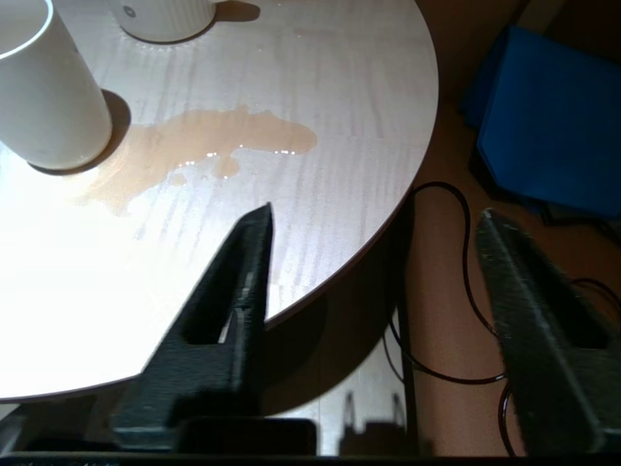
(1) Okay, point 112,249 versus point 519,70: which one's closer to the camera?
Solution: point 112,249
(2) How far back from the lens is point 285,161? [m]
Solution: 0.322 m
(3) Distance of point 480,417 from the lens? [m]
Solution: 0.506 m
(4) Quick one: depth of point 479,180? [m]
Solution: 0.665 m
